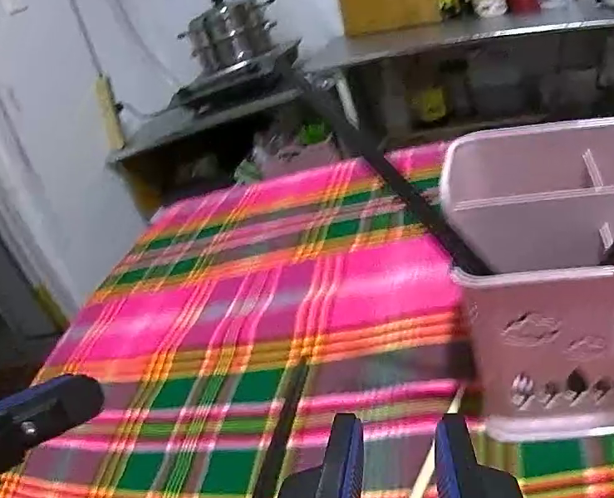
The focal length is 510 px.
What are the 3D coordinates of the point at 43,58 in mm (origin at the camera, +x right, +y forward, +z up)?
(-777, 1268, 559)

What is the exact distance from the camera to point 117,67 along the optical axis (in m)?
1.547

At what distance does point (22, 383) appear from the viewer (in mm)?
1930

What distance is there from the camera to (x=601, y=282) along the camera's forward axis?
0.610 ft

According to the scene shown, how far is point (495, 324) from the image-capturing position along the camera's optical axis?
0.715 ft

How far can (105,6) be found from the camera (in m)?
1.498

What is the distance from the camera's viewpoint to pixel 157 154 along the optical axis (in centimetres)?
163.0

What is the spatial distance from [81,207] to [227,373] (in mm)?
1198

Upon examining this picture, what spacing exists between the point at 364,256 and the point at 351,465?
367 millimetres

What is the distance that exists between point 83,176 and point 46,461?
3.875 feet

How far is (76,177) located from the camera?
1386 mm

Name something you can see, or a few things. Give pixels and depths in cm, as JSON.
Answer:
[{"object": "holder", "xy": [606, 319], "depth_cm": 19.6}]

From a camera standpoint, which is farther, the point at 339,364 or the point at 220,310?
the point at 220,310

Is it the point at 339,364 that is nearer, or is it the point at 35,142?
the point at 339,364

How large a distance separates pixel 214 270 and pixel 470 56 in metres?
1.248

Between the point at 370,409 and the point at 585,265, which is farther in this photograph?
the point at 370,409

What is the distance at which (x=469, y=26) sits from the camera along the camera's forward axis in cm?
125.1

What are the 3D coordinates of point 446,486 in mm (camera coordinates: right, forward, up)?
(27, 92, -48)
